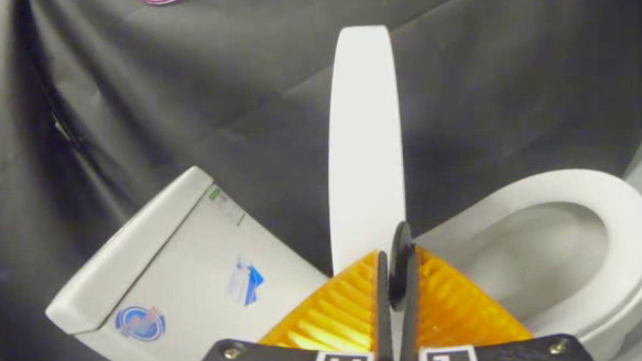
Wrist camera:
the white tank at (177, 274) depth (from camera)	0.355 m
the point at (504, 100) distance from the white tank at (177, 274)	0.678 m
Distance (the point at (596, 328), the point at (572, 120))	0.591 m
